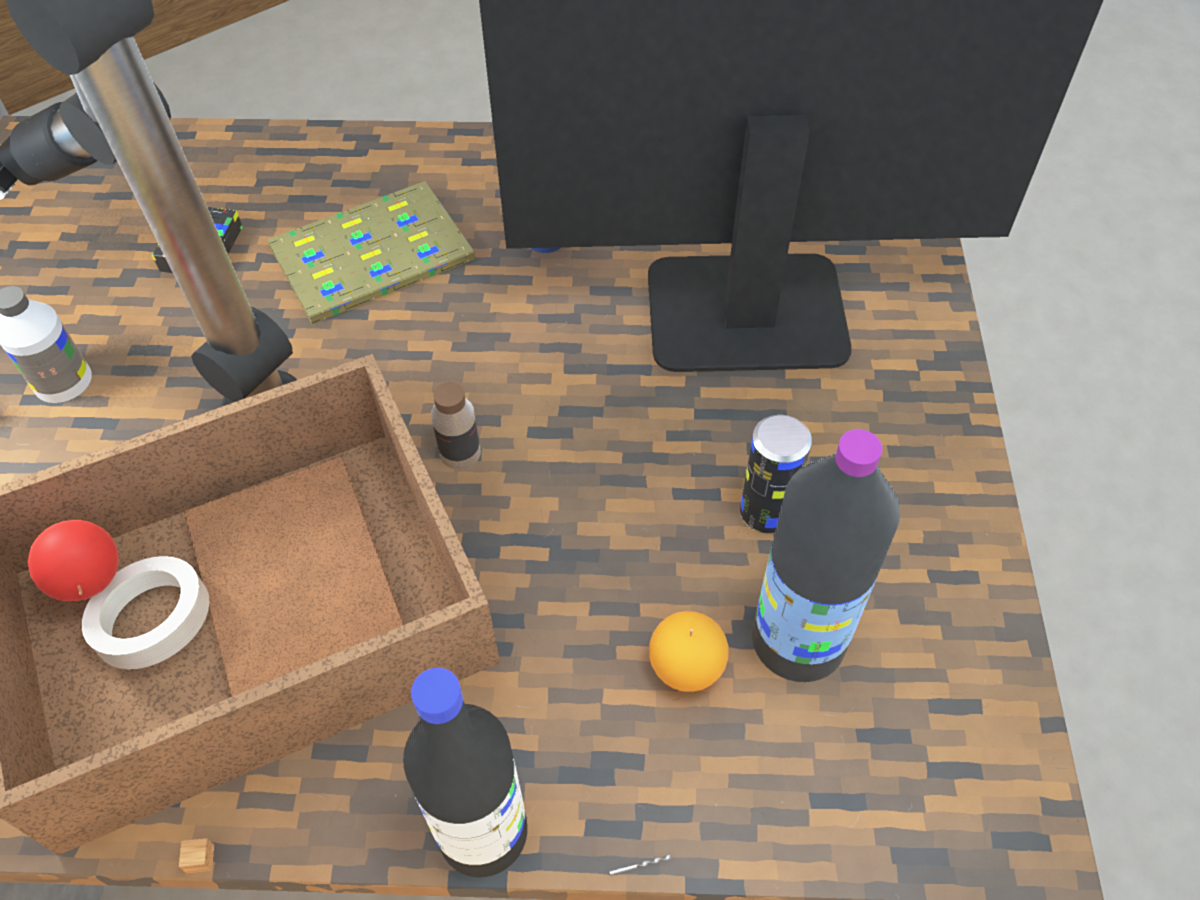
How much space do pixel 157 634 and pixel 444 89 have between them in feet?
7.58

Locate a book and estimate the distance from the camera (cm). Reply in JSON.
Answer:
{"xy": [370, 251], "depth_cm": 130.4}

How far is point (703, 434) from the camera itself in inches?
45.78

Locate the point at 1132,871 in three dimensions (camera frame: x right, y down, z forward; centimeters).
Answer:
(87.3, 69.1, 180.7)

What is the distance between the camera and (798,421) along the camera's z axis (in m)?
1.00

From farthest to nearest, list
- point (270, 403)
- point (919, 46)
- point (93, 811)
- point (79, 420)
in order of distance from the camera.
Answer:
point (79, 420) → point (270, 403) → point (919, 46) → point (93, 811)

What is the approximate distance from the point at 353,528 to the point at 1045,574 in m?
1.53

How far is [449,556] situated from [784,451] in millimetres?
312

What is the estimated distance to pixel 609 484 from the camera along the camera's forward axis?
112.8 cm

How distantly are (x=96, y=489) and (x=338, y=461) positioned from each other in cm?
22.5

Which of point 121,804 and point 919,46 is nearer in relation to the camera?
point 121,804

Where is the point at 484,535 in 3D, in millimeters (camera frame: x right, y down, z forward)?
(-115, 85, 1095)

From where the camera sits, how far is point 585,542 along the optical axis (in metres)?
1.09

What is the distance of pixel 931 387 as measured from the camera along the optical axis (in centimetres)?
119.6

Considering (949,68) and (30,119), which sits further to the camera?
(30,119)

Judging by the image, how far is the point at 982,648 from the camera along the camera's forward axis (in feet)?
3.35

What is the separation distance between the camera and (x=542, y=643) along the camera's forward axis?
1.03m

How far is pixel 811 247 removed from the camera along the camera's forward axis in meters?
1.32
